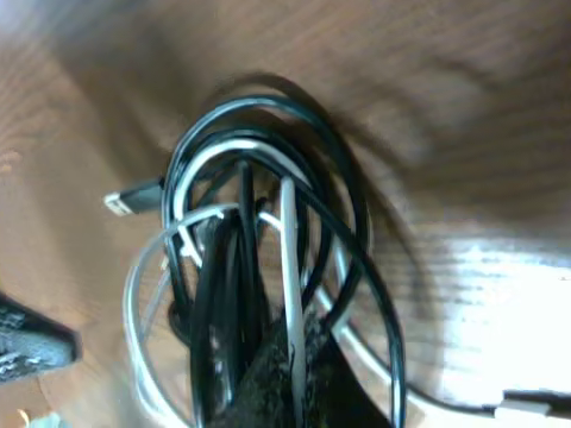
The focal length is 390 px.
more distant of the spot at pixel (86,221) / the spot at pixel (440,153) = spot at pixel (86,221)
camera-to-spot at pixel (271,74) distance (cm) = 13.8
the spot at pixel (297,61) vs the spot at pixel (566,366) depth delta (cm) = 2.9
